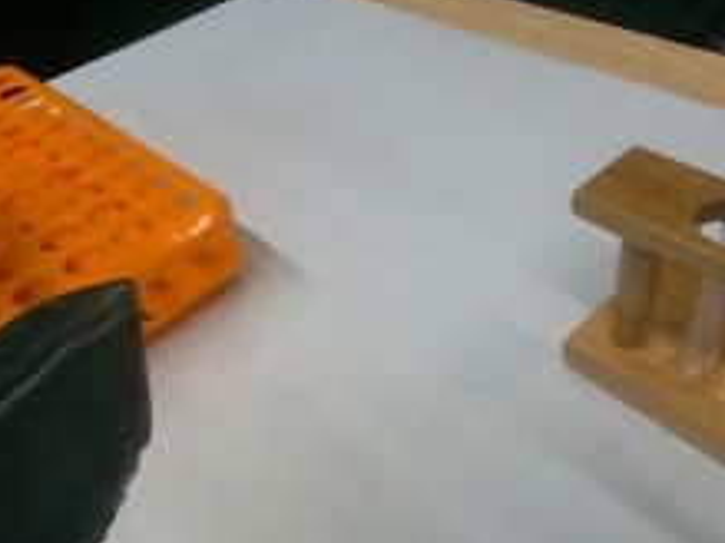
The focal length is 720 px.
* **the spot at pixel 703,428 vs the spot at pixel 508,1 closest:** The spot at pixel 703,428.
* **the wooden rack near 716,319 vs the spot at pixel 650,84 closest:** The wooden rack near 716,319.
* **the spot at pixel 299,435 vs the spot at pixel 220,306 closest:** The spot at pixel 299,435.
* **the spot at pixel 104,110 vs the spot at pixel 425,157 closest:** The spot at pixel 425,157.
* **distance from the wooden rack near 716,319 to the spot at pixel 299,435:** 15.5 cm.
